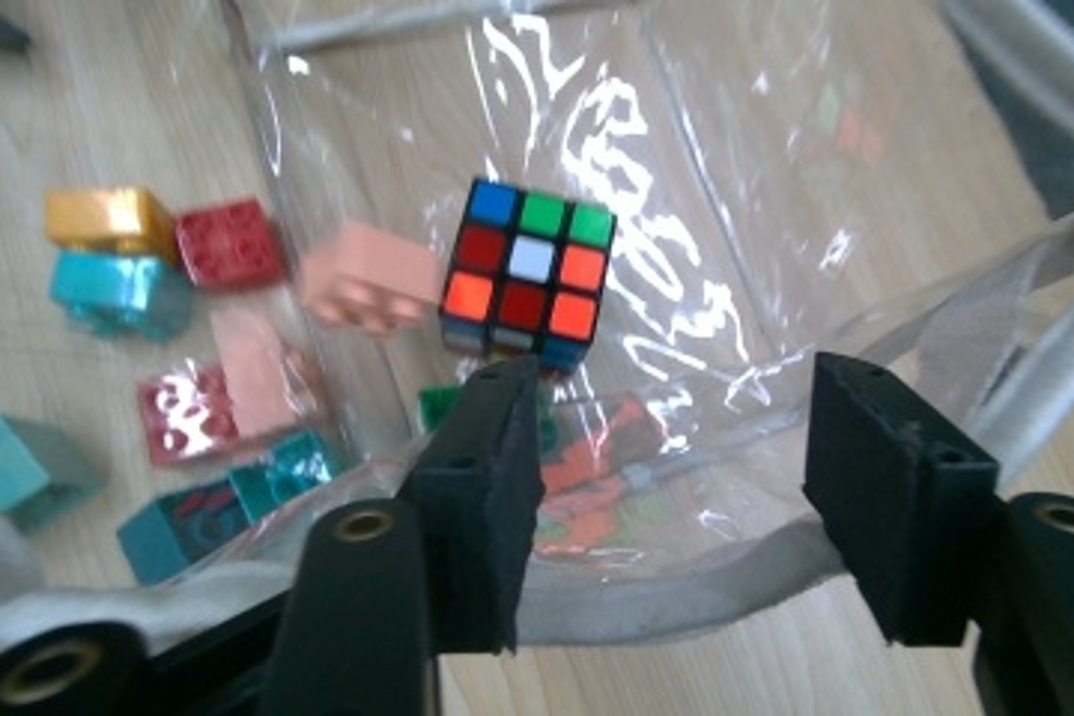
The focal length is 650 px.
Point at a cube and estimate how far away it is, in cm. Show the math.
Pixel: (520, 305)
Endpoints: (452, 261), (601, 292)
Apparent span = sqrt((601 - 452)^2 + (292 - 261)^2) = 152 px
Physical span ≈ 5.4 cm
Depth = focal length * physical span / apparent span = 650 * 5.4 / 152 = 23.1 cm
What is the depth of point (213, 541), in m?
0.224
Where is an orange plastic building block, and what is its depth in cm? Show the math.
Pixel: (99, 219)
Endpoints: (108, 252), (119, 187)
Apparent span = sqrt((119 - 108)^2 + (252 - 187)^2) = 66 px
Physical span ≈ 2.4 cm
Depth = focal length * physical span / apparent span = 650 * 2.4 / 66 = 23.6 cm
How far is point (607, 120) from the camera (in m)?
0.322
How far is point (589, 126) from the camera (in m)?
0.319
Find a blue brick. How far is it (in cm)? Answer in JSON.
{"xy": [120, 293], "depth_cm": 22.6}
